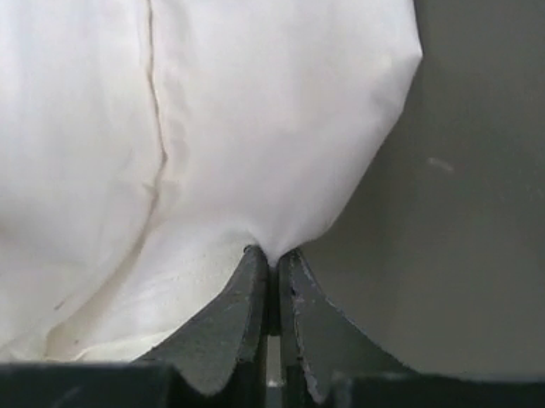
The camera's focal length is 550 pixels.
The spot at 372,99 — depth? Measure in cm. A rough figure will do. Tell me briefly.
The range from the camera to the spot at 372,99 is 22 centimeters.

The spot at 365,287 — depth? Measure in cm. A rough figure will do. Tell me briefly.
The range from the camera to the spot at 365,287 is 24 centimeters.

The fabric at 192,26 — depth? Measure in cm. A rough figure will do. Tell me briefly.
The range from the camera to the fabric at 192,26 is 25 centimeters.

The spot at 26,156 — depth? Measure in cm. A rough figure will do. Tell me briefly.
The range from the camera to the spot at 26,156 is 29 centimeters.

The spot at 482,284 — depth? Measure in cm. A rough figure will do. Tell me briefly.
The range from the camera to the spot at 482,284 is 22 centimeters.

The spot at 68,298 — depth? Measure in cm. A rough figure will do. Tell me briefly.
The range from the camera to the spot at 68,298 is 26 centimeters.

